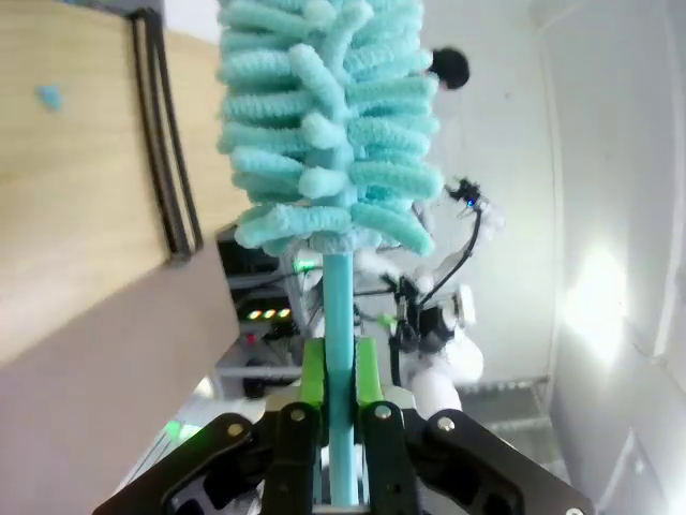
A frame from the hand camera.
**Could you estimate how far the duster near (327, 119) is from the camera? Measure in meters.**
0.100

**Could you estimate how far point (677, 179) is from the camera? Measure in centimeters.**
187.7

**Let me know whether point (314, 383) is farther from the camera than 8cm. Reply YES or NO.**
YES

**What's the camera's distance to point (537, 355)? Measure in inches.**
188.4

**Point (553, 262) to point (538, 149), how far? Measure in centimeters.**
138.1

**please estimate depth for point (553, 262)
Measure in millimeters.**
4327

